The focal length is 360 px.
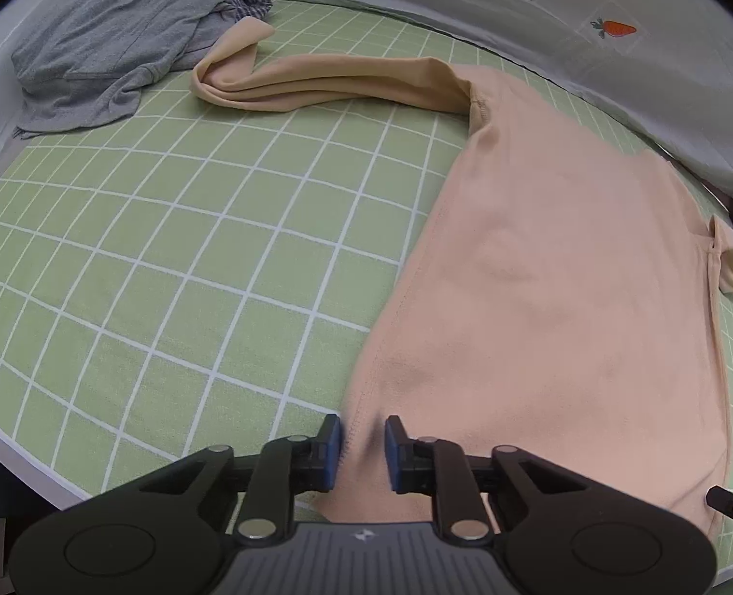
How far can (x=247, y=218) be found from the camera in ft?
0.694

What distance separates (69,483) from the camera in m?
0.120

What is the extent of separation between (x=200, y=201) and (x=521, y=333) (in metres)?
0.214

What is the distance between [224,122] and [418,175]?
0.163 m

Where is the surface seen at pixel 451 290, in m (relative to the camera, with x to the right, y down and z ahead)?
(0.046, -0.004, 0.194)

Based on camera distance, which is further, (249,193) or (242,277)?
(249,193)

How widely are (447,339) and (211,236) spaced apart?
148 millimetres

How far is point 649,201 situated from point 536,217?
24.1 cm

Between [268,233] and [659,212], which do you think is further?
[659,212]

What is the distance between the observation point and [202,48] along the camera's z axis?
295mm

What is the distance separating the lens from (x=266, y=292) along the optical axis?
0.190 metres

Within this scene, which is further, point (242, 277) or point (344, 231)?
point (344, 231)

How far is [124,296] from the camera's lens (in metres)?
0.174

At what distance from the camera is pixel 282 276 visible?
0.643 ft

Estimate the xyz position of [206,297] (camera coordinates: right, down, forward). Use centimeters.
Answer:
(-8.7, -0.1, 18.3)

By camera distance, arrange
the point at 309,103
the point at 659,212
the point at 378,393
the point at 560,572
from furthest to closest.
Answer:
the point at 659,212 > the point at 309,103 > the point at 378,393 > the point at 560,572

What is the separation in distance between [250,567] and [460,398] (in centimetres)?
13.9

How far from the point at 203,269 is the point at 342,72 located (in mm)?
187

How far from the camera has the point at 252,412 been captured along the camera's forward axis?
159mm

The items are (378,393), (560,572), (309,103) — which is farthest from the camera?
(309,103)

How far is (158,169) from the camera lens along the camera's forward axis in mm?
223

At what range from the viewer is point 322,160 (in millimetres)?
246

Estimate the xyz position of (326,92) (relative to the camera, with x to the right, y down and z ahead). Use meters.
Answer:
(-0.033, -0.177, 0.271)
